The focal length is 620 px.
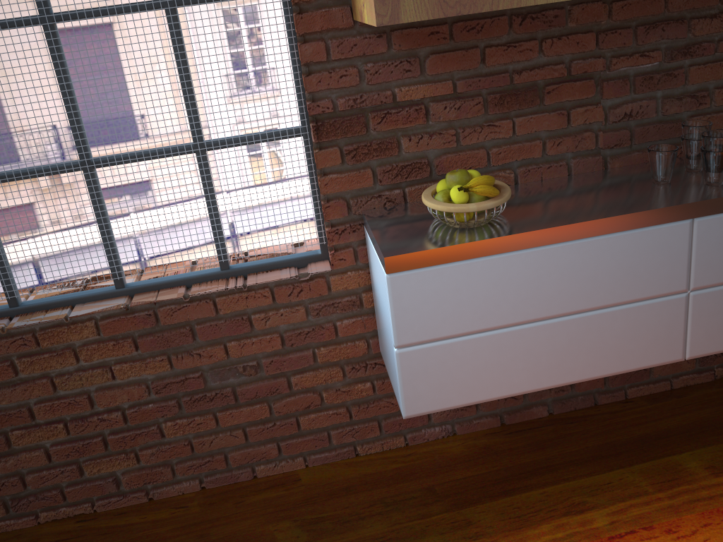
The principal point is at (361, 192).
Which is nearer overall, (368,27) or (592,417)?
(368,27)

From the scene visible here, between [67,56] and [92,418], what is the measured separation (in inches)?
143

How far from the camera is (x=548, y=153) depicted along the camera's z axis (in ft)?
6.06

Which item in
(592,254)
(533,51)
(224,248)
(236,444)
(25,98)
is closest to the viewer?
(592,254)

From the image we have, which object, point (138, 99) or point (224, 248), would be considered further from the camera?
point (138, 99)

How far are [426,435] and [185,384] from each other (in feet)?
2.68

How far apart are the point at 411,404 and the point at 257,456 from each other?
0.68m

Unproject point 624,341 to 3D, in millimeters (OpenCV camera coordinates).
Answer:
(713, 402, 1684)

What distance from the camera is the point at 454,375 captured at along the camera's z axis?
163 cm

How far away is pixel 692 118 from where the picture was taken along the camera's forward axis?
1888mm

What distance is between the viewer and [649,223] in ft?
5.18

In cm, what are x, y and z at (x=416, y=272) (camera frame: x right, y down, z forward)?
(14, 20, 152)

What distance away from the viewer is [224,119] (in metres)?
5.27

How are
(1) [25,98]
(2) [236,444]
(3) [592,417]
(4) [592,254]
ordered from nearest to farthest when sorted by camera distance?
(4) [592,254]
(2) [236,444]
(3) [592,417]
(1) [25,98]

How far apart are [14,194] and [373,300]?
13.4 feet

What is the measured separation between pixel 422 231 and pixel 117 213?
420cm

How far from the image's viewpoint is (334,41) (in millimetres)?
1650

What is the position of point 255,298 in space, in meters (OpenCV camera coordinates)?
(-0.32, 0.31, 1.84)

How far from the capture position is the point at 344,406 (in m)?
2.02

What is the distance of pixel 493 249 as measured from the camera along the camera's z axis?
60.3 inches

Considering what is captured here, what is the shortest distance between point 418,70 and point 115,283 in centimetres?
109

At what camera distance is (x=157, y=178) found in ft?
17.1
